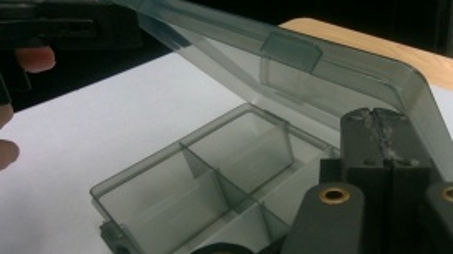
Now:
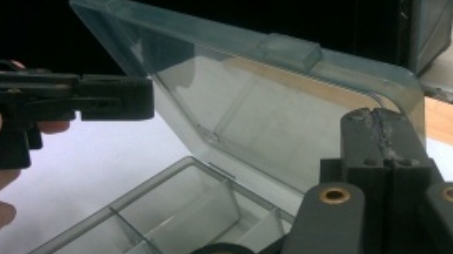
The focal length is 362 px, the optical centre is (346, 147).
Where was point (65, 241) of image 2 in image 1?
[143, 168]
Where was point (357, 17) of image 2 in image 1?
out of view
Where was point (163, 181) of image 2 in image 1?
[224, 124]
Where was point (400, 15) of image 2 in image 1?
out of view
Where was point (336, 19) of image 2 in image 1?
out of view
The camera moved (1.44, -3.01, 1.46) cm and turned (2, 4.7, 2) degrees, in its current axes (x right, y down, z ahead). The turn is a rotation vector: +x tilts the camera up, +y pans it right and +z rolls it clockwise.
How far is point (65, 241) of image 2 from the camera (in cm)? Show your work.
Match in image 1: (143, 168)
Lens distortion: small
Corrected for the turn = (143, 168) rotated by (-2, -4.7, -2) degrees = (102, 190)
Parallax in y = 190 - 241 = -51 px
Pixels from centre = 190 - 147 = 43 px
Depth = (focal length * move down - pixels from centre * move ahead) / parallax = (362 * (-3.01) - 43 * 1.46) / (-51) = (-1089.62 - 62.78) / (-51) = -1152.4 / (-51) = 22.6 cm
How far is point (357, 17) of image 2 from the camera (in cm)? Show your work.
Match in image 1: out of view, so can't triangulate
Estimated depth: about 134.4 cm
